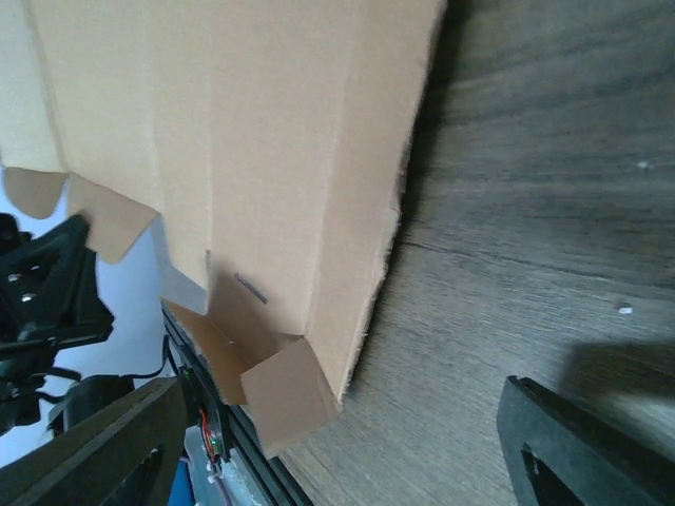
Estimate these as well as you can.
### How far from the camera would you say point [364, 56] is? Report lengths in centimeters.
~12.8 cm

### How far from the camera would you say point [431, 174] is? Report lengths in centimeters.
~11.7 cm

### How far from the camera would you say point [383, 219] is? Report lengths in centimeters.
~13.5 cm

